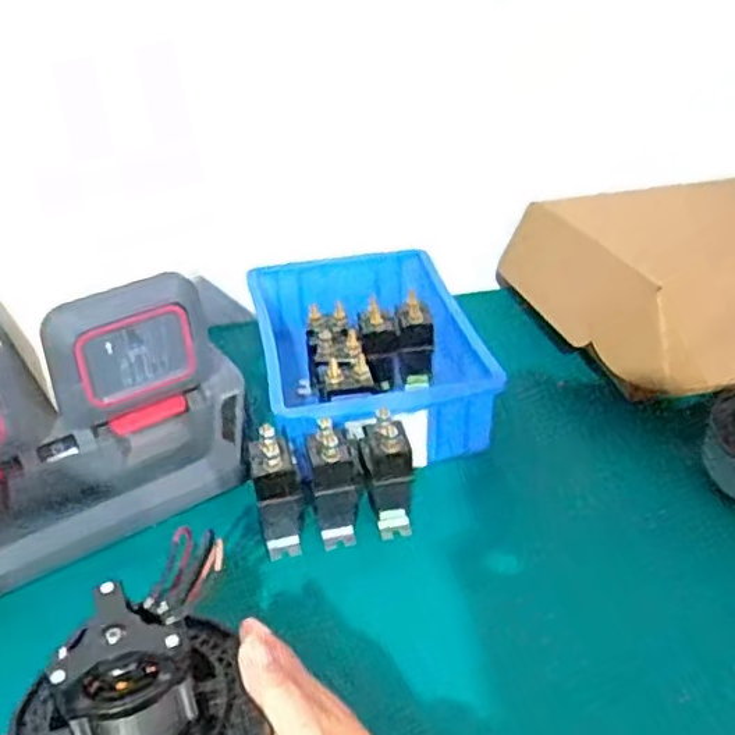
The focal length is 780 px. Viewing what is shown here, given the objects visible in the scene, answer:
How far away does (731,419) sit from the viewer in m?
0.584

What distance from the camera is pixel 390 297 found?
75.7 cm

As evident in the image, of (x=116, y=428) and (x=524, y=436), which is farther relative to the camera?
(x=524, y=436)

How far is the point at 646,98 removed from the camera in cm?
85.9

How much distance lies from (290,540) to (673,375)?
0.322 meters

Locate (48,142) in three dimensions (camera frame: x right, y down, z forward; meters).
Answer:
(-0.378, -0.266, 0.927)

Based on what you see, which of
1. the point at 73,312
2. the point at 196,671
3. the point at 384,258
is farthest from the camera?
the point at 384,258

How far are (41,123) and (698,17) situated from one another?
75.4 centimetres

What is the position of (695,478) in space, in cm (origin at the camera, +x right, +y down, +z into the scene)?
(24.7, 8.3, 59.0)

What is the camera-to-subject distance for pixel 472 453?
0.622 metres

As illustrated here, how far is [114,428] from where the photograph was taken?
560 mm

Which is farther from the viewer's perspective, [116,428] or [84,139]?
[84,139]

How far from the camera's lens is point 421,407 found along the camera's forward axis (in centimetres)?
60.8

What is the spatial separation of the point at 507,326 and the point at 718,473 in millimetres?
252

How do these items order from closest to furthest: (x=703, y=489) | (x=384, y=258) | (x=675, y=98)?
(x=703, y=489) → (x=384, y=258) → (x=675, y=98)

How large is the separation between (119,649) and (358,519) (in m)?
0.230

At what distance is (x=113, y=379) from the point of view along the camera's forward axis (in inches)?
20.97

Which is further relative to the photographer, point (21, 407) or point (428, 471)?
point (428, 471)

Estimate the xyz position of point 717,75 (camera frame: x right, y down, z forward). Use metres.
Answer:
(0.367, -0.306, 0.822)

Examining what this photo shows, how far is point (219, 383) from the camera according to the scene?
0.592 meters

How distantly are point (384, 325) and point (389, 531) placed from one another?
0.186 m

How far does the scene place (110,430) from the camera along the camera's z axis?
560 millimetres

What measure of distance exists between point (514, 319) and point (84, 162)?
549mm
